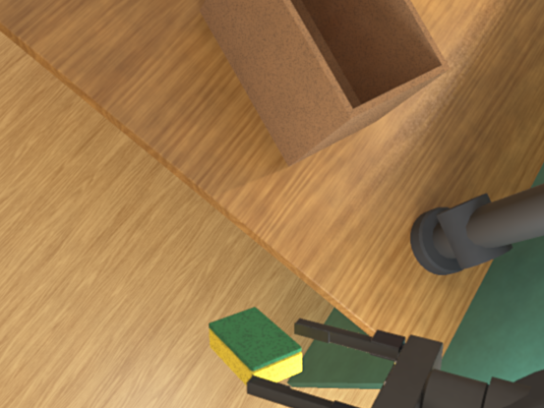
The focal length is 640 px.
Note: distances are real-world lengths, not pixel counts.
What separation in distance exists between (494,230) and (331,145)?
0.311 meters

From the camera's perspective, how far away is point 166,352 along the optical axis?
60.26 inches

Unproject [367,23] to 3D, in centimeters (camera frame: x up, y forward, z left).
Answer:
(29.3, 104.1, -15.5)

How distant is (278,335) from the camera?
0.667m

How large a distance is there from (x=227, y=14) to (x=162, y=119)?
19.3 centimetres

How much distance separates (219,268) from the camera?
64.14 inches

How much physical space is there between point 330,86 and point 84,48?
0.390 metres

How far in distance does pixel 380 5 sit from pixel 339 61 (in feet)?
0.526

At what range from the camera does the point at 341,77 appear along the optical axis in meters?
1.146

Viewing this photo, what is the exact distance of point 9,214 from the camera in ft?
4.858

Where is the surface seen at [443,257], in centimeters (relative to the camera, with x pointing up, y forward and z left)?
(-9.0, 109.0, -29.1)

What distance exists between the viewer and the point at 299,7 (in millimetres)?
1150

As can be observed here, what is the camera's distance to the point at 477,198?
100.8 centimetres

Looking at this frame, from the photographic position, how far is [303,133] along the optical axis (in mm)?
982

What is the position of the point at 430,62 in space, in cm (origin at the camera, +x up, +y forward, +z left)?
(21.3, 96.7, -23.9)

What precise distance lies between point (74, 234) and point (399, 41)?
90.4cm

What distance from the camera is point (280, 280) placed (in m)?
1.681
